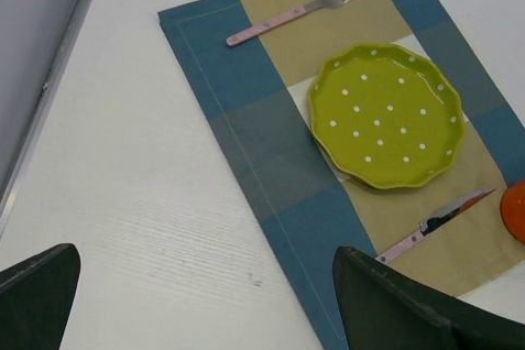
Input: Is the plate located at (385, 115) wider than 40 cm across?
Output: No.
Input: Assuming the camera doesn't move, which way should the plate located at (385, 115) be pushed sideways so it sits in the horizontal centre of the image?
Output: left
